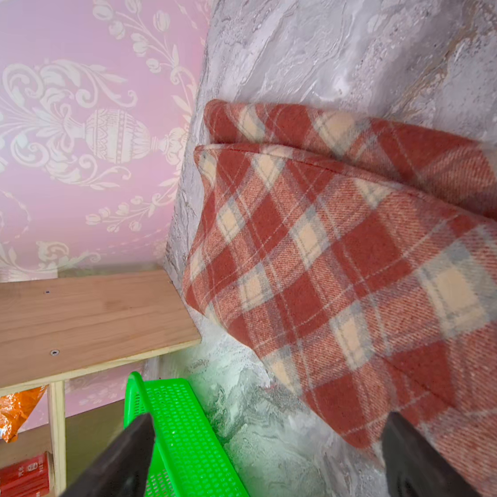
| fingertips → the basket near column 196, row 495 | 38 centimetres |
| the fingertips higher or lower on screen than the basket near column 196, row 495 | higher |
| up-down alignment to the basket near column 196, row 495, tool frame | down 33 centimetres |
